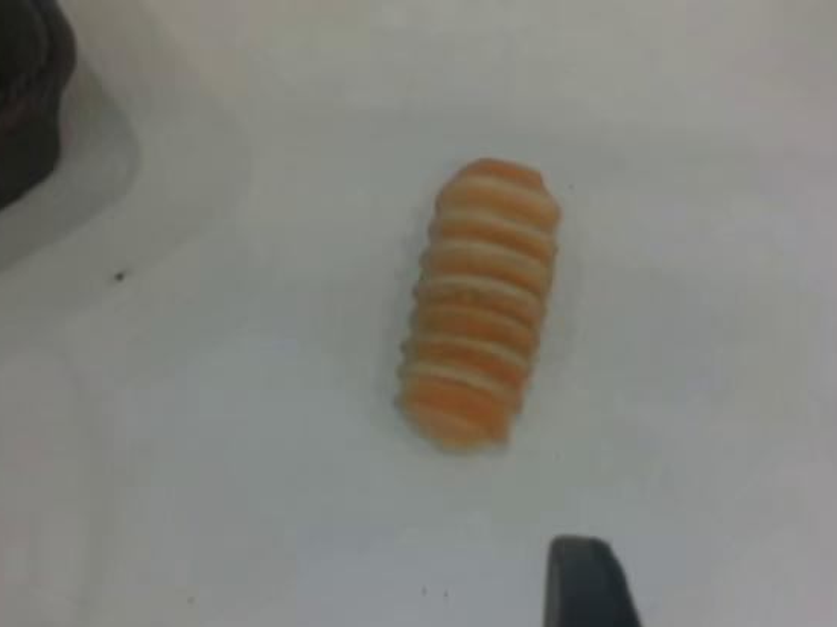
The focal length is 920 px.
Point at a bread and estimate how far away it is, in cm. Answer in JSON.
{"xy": [483, 300], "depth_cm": 42.4}
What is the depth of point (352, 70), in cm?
53.1
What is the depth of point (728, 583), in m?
0.414
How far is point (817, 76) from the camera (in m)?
0.509
